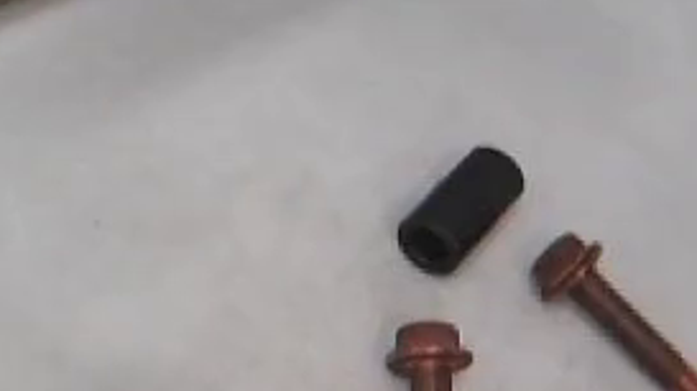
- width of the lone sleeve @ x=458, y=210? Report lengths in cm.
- 1.8 centimeters
